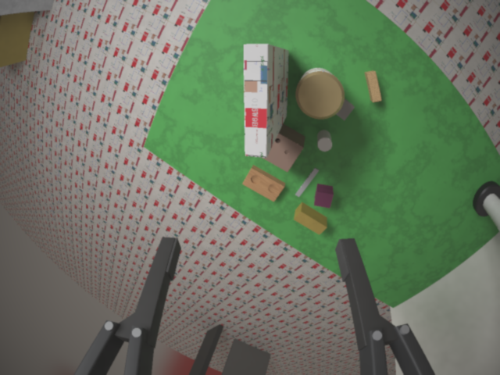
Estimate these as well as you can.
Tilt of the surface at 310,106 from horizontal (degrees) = 0 degrees
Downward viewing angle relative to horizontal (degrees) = 56 degrees
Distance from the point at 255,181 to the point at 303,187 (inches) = 4.1 inches
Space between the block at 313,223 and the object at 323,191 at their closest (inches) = 1.1 inches
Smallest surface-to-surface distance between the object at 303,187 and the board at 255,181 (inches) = 1.2 inches
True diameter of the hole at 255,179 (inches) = 0.8 inches
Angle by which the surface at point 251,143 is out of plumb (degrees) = 90 degrees
